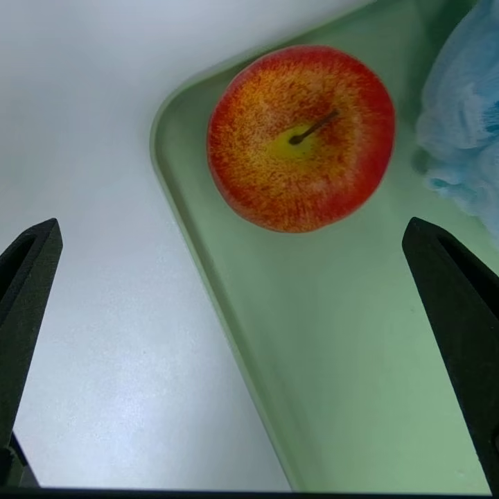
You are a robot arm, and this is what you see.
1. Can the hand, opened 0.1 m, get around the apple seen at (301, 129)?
Yep.
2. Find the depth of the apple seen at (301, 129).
Depth: 0.173 m.
